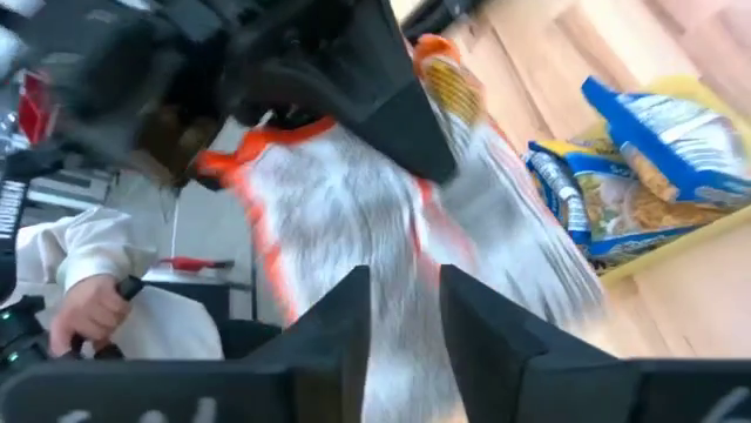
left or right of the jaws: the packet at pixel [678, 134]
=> Hmm, right.
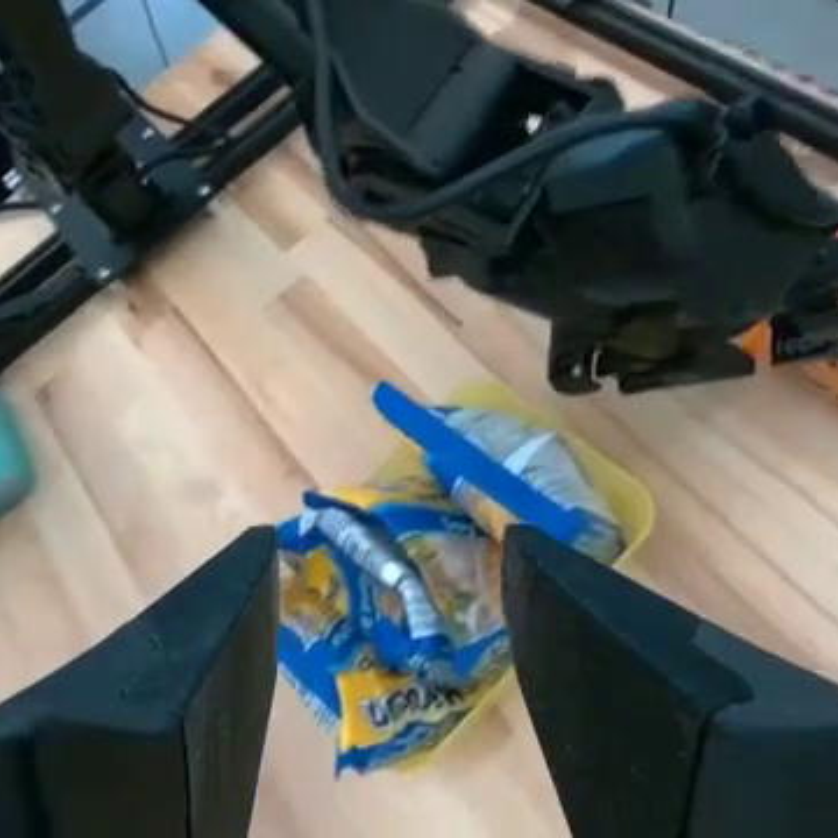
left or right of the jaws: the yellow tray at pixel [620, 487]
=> Hmm, right.
